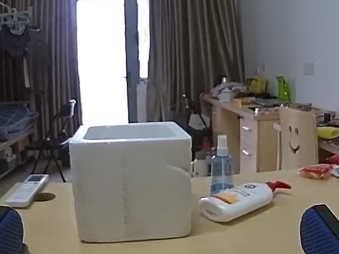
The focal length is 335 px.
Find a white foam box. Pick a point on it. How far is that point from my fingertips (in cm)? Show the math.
Where the fingertips would meet: at (160, 197), depth ≈ 13.1 cm
White foam box: at (130, 180), depth ≈ 47.5 cm
Ahead = object depth - fingertip depth = 47.5 - 13.1 = 34.4 cm
Right of the fingertips ≈ -4.3 cm
Down from the fingertips ≈ 6.7 cm
Distance = √(ahead² + right² + down²) = √(34.4² + (-4.3)² + 6.7²) = 35.3 cm
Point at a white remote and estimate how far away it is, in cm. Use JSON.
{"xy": [27, 190], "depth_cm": 67.0}
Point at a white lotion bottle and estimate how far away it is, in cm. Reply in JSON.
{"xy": [240, 199], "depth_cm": 55.8}
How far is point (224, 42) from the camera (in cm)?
392.8
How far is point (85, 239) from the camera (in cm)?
47.8
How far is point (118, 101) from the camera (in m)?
4.130
